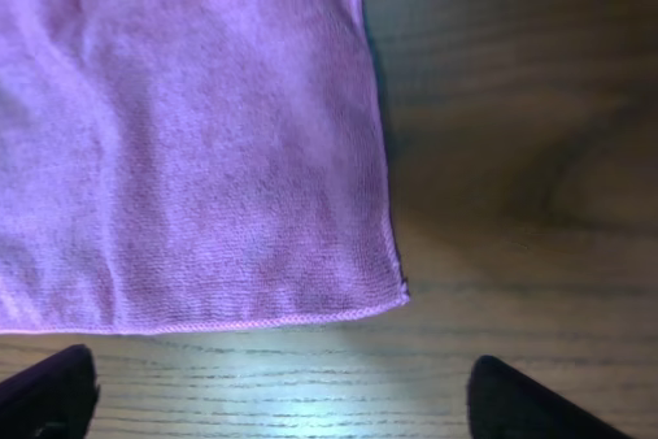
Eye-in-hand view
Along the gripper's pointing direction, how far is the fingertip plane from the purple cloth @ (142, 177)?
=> About 12.5 centimeters.
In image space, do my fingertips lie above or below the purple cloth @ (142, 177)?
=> Below.
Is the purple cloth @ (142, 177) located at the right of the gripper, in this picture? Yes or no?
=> no
